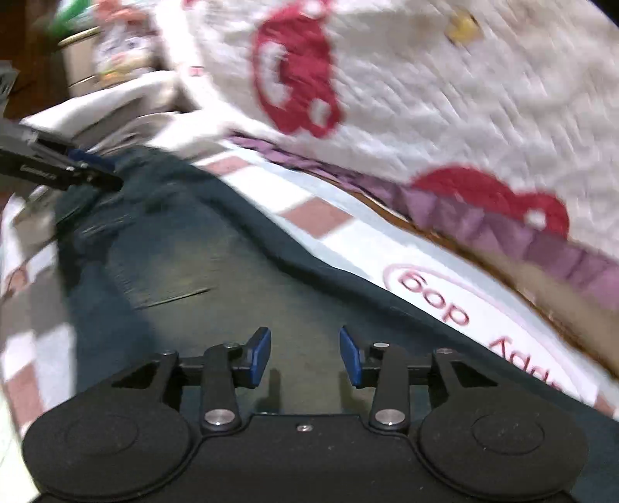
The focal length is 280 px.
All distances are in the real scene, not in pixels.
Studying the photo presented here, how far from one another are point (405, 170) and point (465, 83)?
5.12 inches

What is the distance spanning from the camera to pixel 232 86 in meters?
0.436

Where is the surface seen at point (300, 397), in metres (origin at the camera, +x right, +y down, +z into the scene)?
(-0.002, 0.081, 0.172)

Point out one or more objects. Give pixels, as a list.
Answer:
- jeans (186, 271)

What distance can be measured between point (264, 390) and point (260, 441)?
0.135m

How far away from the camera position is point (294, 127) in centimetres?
39.8

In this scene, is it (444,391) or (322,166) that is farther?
(322,166)

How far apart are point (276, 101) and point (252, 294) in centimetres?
31.4

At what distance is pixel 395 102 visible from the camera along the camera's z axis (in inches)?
10.65

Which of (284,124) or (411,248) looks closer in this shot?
(411,248)

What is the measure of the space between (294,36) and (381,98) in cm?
14.9

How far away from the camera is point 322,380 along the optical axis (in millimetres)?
178

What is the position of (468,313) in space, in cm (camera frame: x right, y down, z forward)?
(14.5, 4.0, 22.4)

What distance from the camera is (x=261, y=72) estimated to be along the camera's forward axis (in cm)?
37.1

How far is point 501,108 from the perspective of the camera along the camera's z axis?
7.46 inches

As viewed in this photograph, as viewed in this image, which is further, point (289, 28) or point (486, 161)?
point (289, 28)

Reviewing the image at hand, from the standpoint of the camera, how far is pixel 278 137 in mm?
435

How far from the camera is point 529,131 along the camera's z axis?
0.588 feet
